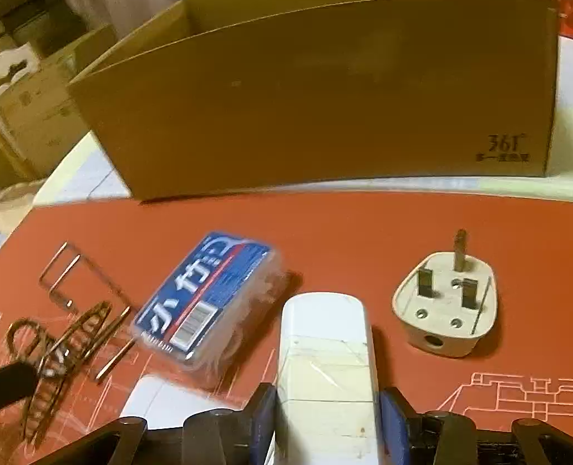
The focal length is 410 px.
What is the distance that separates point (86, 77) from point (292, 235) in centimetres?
19.3

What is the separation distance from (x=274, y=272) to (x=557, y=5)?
0.718 ft

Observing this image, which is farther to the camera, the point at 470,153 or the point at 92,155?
the point at 92,155

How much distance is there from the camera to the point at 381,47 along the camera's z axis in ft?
0.694

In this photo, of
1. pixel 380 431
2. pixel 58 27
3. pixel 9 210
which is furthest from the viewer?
pixel 58 27

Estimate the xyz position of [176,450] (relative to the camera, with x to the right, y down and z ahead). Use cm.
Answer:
(-2.6, 4.8, 8.2)

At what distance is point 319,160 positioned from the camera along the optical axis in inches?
11.24

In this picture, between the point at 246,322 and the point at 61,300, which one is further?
the point at 61,300

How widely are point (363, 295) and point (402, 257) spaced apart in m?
0.034

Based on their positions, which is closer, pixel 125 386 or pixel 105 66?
pixel 125 386

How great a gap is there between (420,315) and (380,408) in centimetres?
6.8

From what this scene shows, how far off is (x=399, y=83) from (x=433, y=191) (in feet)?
0.258

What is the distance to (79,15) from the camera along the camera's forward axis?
1593 millimetres

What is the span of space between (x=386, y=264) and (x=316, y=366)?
0.356 feet

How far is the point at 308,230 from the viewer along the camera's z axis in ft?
0.891

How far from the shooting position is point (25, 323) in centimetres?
23.9

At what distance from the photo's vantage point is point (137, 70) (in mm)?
255

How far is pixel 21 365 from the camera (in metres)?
0.168

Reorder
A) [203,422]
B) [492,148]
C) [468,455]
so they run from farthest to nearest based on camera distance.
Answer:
[492,148] > [203,422] > [468,455]

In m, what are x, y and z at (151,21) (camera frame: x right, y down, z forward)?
(-0.139, -0.217, 0.367)

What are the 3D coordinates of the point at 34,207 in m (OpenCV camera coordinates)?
(-0.316, -0.043, 0.453)

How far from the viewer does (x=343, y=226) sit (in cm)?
26.4

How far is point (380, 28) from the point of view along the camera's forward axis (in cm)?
20.3
